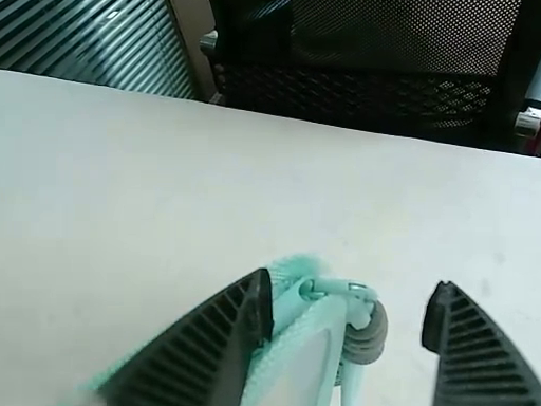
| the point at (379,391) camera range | 27 cm. |
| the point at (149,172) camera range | 38 cm. |
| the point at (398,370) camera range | 28 cm. |
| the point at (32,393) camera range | 29 cm. |
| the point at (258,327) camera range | 12 cm. |
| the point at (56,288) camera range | 33 cm. |
